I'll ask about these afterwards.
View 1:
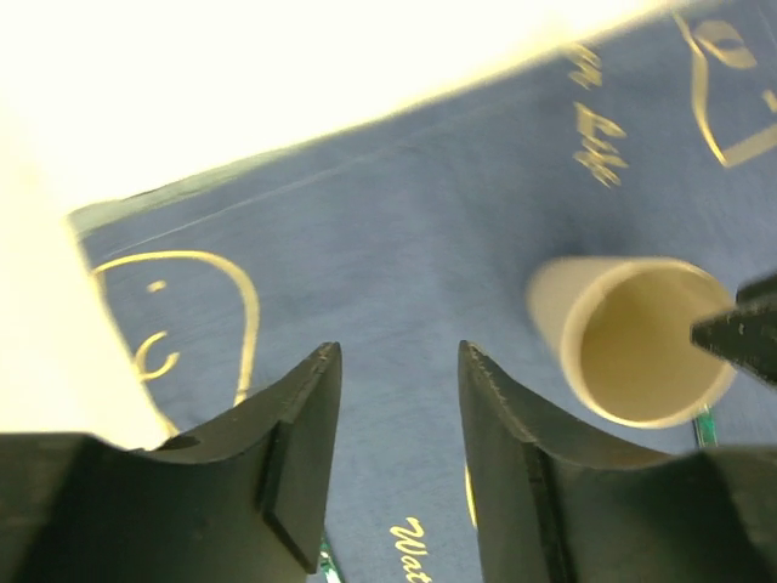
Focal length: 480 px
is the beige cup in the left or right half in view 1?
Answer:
right
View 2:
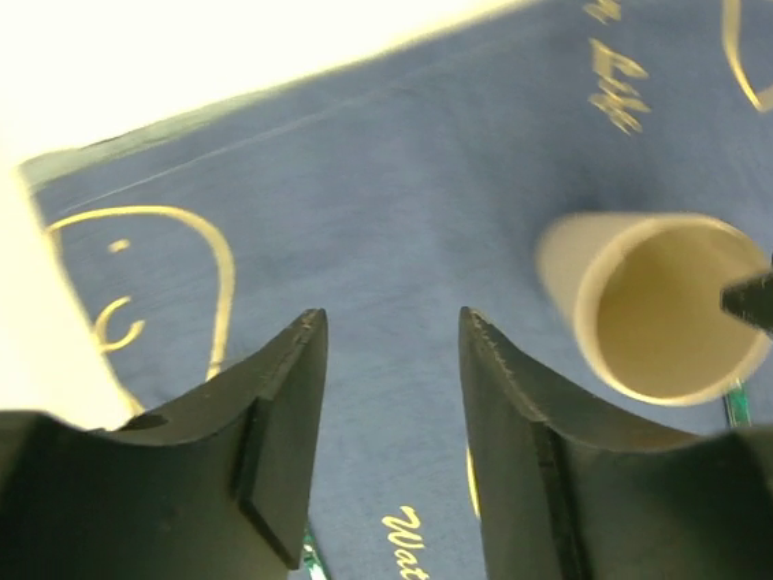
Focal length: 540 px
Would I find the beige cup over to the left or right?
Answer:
right
